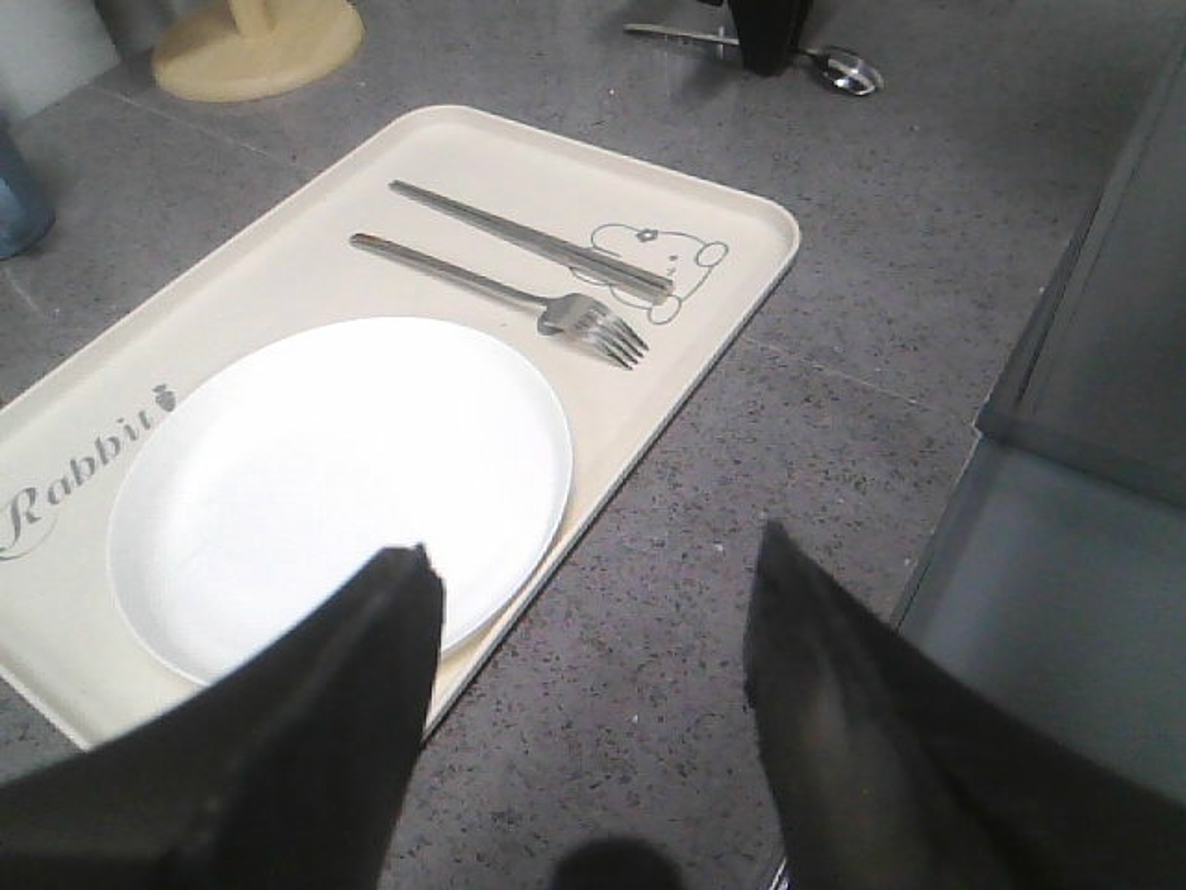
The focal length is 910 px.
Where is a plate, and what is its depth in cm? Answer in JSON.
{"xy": [360, 436], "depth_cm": 39.9}
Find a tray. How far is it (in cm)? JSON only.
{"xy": [290, 277], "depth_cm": 48.3}
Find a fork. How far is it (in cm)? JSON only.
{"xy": [579, 316], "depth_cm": 44.2}
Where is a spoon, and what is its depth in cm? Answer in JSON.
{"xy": [842, 69], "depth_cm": 56.5}
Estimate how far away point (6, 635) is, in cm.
34.8
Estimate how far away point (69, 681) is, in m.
0.333
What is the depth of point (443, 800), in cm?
30.0
